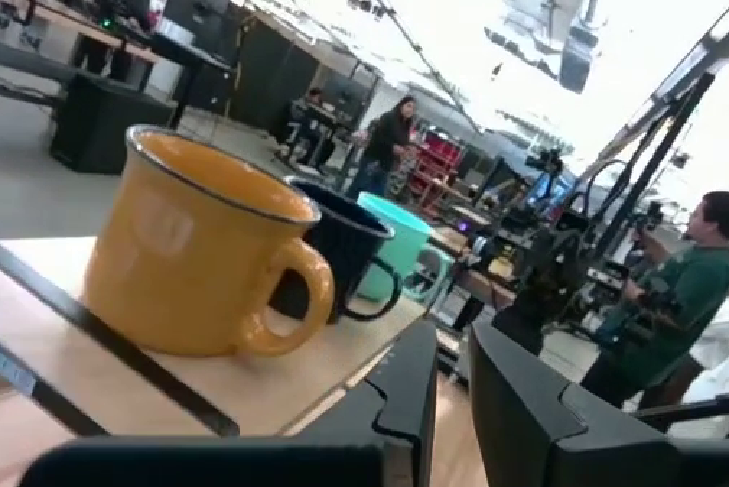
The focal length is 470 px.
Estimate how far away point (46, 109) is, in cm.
381.1
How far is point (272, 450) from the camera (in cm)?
3.4
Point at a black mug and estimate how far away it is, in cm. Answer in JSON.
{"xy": [350, 233], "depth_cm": 35.1}
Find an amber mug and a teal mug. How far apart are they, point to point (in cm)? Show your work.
Amber mug: pixel (199, 244), depth: about 23.2 cm
Teal mug: pixel (399, 252), depth: about 47.9 cm
Offset across the image: about 9.0 cm
Depth offset = 47.9 - 23.2 = 24.7 cm
Distance = sqrt(offset across the image^2 + depth offset^2) = sqrt(9.0^2 + 24.7^2) = 26.3 cm
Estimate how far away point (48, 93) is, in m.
3.503
